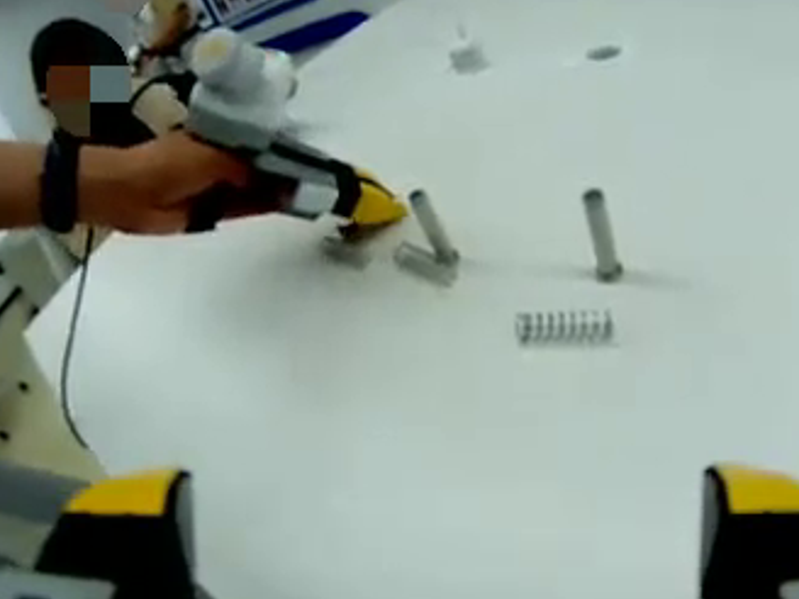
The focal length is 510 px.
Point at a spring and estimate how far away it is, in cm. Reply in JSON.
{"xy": [583, 327], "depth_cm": 26.2}
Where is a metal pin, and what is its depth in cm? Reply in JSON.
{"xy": [595, 203], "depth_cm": 25.4}
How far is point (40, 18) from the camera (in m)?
3.076
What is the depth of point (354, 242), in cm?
41.2
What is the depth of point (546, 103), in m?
0.482
